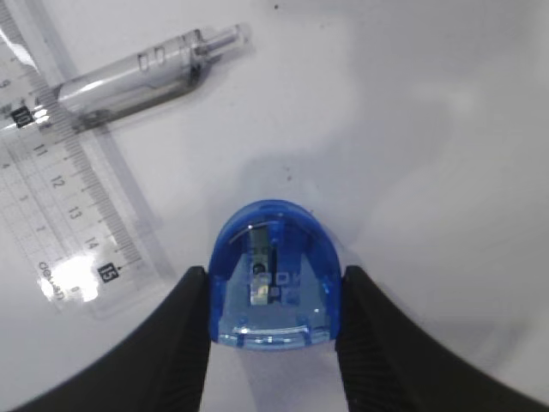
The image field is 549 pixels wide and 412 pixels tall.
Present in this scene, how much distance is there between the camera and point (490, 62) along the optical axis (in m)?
0.135

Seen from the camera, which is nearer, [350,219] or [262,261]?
[262,261]

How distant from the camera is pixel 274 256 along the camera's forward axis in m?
0.108

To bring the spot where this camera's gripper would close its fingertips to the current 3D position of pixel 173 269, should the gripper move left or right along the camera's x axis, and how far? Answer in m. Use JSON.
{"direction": "left", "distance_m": 0.032}

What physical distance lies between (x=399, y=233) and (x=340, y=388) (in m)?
0.057

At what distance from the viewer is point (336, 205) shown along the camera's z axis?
137mm

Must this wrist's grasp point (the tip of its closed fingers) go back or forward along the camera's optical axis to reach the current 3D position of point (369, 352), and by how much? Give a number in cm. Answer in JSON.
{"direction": "back", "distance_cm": 3.6}

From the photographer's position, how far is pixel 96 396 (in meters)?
0.063

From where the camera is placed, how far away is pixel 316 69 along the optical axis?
132mm

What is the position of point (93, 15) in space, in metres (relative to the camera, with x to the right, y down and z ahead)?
(-0.054, -0.052, 0.127)

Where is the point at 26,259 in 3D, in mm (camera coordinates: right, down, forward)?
(-79, 22, 134)

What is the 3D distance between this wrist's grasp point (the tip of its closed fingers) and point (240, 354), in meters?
0.037

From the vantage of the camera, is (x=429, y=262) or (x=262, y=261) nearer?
(x=262, y=261)

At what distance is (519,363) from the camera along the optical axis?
0.484 ft

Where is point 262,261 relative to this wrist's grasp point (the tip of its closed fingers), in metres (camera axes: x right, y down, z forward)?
(-0.002, -0.007, -0.013)

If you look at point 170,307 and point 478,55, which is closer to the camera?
point 170,307

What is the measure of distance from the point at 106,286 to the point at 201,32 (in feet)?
0.266

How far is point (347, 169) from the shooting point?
13.6 centimetres

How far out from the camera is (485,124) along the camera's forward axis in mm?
138

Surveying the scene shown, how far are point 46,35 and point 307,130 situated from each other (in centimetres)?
8.3

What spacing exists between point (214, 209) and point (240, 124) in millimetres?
29

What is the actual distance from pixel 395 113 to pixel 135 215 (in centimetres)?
8.9

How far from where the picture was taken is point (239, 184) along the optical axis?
0.135 m

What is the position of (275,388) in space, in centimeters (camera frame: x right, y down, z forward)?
(0.0, 6.7, 14.3)

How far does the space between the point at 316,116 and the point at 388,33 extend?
3.4 centimetres
